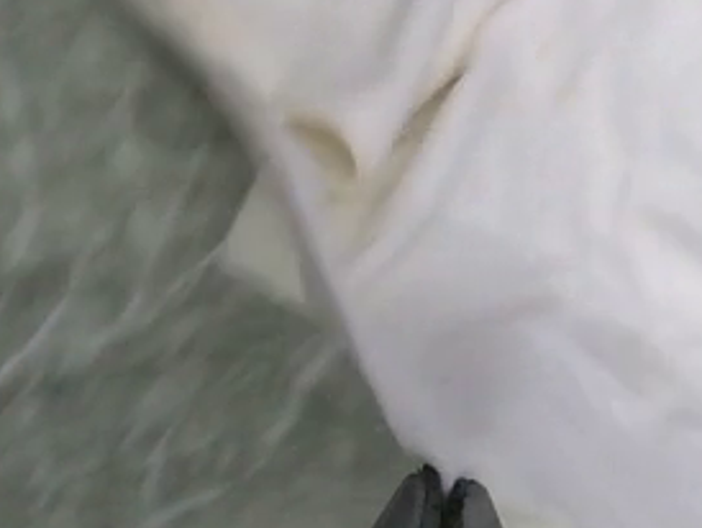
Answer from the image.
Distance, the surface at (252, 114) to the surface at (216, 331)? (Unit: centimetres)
7.6cm.
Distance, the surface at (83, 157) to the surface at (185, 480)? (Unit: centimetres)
11.4cm.
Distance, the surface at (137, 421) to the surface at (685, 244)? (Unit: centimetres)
21.8cm.
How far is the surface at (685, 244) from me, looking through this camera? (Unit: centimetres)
39.0cm.
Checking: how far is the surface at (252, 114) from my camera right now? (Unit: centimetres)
35.8cm.
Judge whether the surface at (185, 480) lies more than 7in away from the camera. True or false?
True.
